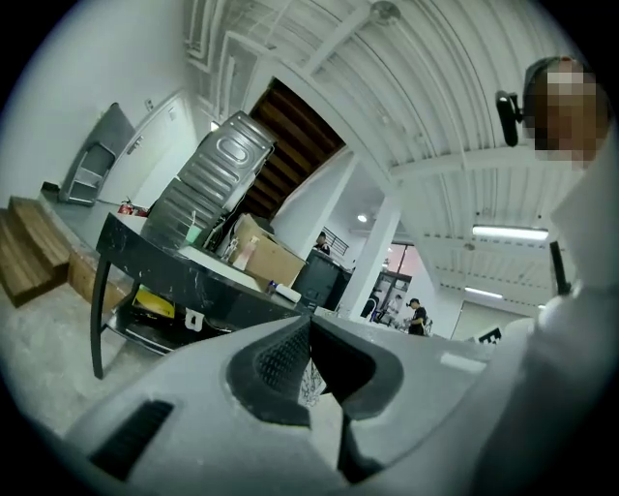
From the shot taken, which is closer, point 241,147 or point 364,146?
point 241,147

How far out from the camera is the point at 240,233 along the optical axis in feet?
3.426

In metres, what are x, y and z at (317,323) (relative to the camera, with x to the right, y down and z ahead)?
(0.006, 0.057, 0.098)

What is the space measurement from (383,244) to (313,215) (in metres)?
1.000

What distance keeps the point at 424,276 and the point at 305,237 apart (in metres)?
5.324

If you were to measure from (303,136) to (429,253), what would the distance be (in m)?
3.989

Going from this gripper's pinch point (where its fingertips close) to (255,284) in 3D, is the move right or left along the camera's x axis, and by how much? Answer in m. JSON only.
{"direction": "left", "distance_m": 0.322}

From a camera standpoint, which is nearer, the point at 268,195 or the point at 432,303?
the point at 268,195

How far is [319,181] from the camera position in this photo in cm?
217.4

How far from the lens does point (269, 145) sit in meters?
1.206

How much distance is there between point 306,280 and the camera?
5.269ft

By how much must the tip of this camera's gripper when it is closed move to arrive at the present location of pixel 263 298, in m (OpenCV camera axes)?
(-0.200, 0.173, 0.460)

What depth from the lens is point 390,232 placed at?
189.3cm

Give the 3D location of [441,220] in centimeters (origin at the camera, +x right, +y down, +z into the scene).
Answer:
(244.1, -44.4, 215.8)

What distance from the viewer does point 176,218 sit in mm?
897

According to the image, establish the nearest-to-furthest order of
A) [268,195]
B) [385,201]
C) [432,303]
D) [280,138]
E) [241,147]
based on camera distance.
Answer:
[241,147] < [280,138] < [385,201] < [268,195] < [432,303]

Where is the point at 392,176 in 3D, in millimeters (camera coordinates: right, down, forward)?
(1194, -981, 1852)

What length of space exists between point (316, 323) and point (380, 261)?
6.410 feet

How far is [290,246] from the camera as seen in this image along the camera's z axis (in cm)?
168.2

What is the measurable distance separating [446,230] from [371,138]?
2.307m

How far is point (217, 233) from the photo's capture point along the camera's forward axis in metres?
1.213

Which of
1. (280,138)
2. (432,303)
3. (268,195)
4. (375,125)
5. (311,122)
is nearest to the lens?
(375,125)

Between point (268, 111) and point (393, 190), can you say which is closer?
point (268, 111)

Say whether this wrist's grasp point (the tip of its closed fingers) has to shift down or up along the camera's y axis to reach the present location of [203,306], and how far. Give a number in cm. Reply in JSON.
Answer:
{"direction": "down", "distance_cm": 17.6}

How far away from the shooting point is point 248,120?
1059 mm

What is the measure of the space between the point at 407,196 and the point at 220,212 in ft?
8.836

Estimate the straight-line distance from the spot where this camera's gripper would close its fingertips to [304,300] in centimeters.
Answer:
160.7
